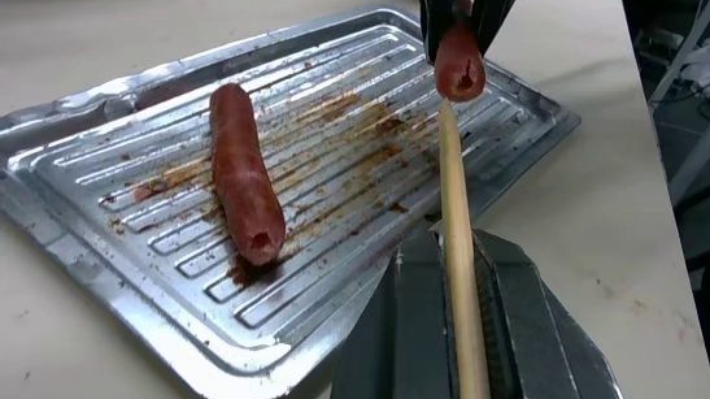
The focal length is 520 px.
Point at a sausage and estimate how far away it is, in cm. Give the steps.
Location: (252, 208)
Opposite edges: (215, 183), (265, 168)
Apparent size = √((265 − 215)² + (183 − 168)²) = 52 px
Actual size ≈ 1.7 cm
Depth = focal length × actual size / apparent size = 520 × 1.7 / 52 = 17.0 cm
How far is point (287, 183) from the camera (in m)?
0.194
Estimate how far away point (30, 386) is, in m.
0.123
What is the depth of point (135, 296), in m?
0.140
